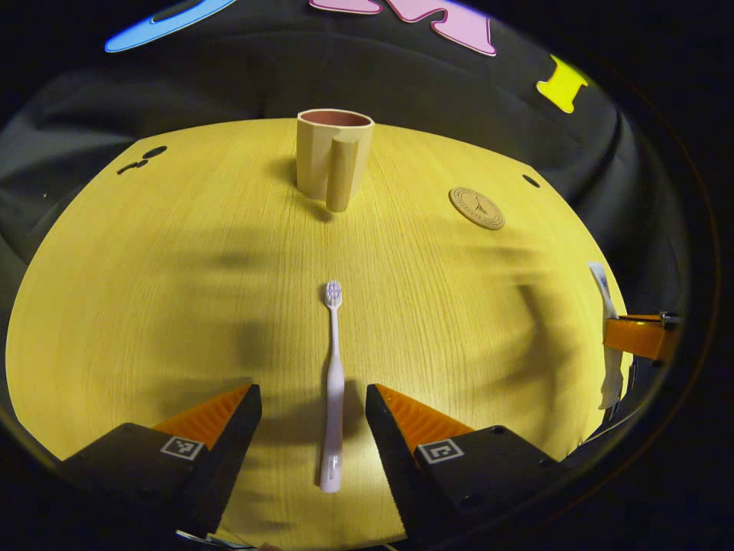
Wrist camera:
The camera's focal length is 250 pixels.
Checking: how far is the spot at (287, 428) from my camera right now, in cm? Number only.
12.5
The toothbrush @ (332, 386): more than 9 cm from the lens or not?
yes
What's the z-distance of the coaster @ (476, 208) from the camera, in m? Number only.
0.318
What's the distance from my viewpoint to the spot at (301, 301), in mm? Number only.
181
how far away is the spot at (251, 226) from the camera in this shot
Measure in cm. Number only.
21.3
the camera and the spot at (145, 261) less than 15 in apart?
yes
